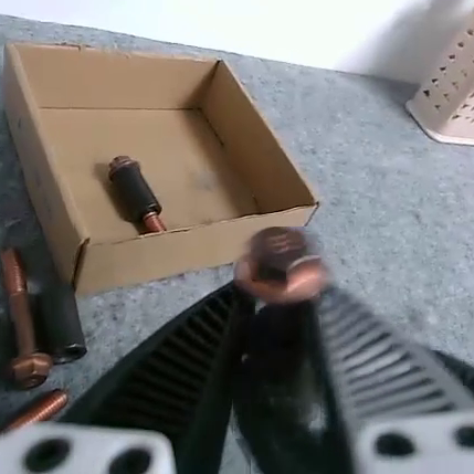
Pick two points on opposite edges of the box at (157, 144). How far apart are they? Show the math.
Physical size ≈ 15.4 cm
Edges: (24, 175), (264, 120)
Size in pixels = √((264 - 24)² + (175 - 120)²) = 246 px
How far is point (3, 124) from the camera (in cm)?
30.7
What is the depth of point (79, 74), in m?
0.33
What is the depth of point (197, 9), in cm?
49.0
